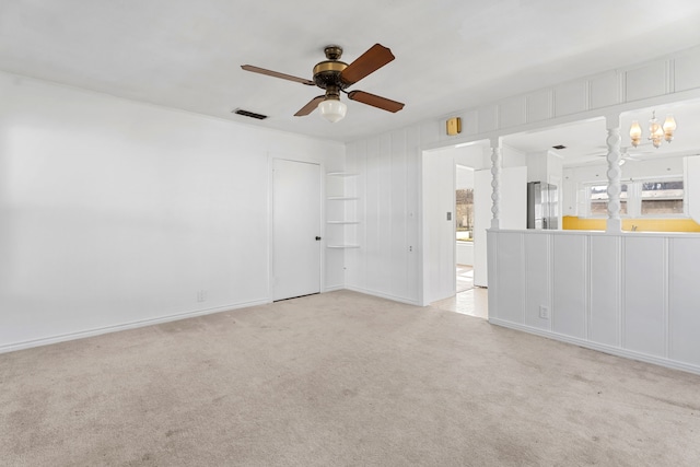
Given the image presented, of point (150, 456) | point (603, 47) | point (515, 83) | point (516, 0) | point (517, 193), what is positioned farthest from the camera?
point (517, 193)

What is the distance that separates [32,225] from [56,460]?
2514 mm

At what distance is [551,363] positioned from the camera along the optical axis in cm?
287

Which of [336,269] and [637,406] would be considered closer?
[637,406]

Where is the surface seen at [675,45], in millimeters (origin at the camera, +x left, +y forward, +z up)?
(-2575, 2662, 1489)

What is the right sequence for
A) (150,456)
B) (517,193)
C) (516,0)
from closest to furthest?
(150,456) → (516,0) → (517,193)

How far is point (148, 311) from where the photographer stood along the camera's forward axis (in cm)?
394

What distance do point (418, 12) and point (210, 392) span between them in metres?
2.99

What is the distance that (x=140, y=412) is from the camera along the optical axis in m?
2.17

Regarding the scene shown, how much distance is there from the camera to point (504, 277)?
3875 mm

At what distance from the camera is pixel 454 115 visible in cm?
427

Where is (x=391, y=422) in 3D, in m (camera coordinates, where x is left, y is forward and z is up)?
(-0.25, 2.04, -1.15)

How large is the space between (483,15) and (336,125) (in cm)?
278

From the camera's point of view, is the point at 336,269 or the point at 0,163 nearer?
the point at 0,163

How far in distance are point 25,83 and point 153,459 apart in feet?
12.0

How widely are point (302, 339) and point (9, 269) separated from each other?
2825 mm

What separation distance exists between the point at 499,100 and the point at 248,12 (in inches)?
112

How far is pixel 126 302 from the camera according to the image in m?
3.79

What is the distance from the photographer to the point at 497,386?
247 cm

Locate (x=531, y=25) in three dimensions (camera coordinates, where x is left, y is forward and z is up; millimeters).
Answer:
(-1275, 2369, 1464)

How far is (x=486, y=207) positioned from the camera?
236 inches

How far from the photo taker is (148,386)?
251 centimetres

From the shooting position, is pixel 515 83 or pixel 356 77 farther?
pixel 515 83
